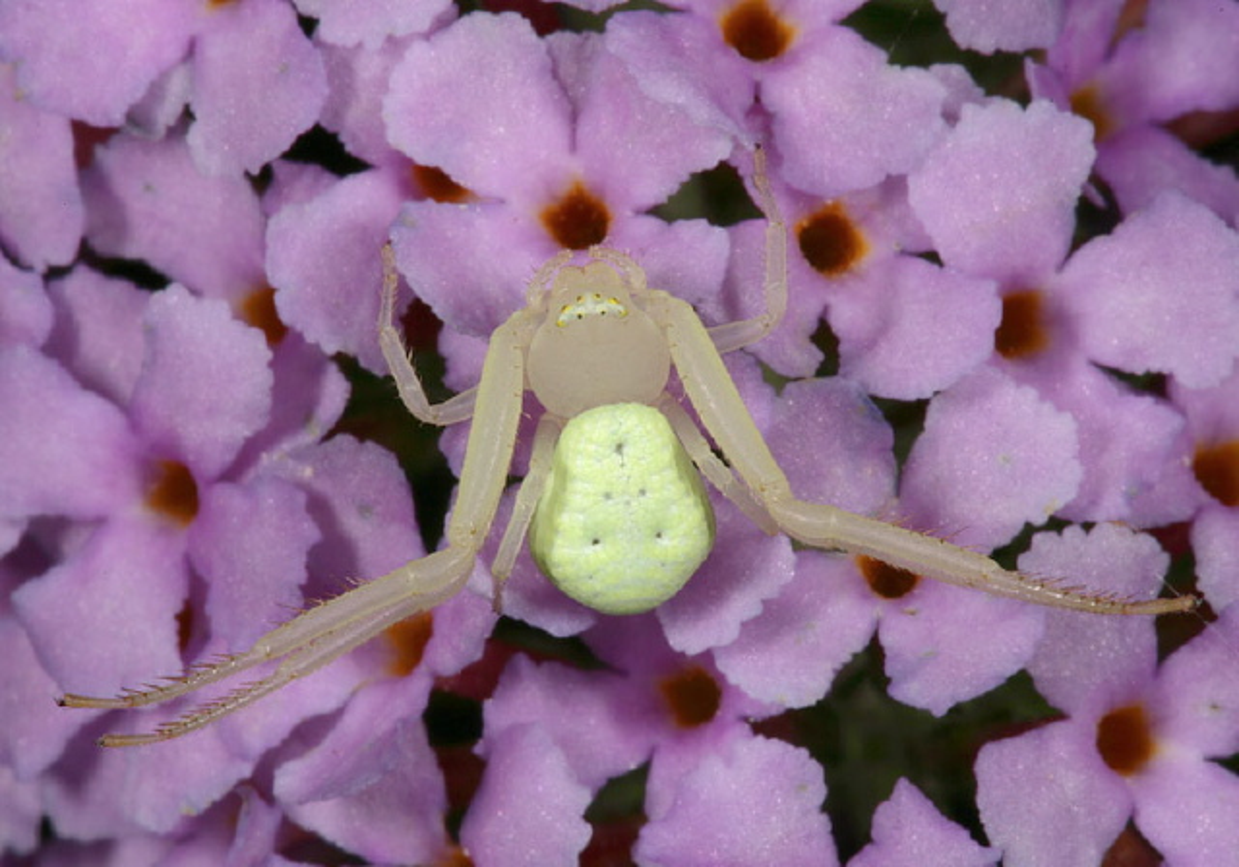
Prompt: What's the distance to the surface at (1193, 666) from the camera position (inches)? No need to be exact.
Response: Somewhere near 2 inches.

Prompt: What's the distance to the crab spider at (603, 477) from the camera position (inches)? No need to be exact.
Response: Somewhere near 2 inches.

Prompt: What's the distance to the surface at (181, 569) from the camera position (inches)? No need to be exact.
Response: Somewhere near 2 inches.

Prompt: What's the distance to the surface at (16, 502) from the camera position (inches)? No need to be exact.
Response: Somewhere near 2 inches.

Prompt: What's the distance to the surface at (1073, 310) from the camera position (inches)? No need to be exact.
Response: Somewhere near 2 inches.

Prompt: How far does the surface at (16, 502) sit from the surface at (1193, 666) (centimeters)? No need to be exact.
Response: 3 centimeters or so.

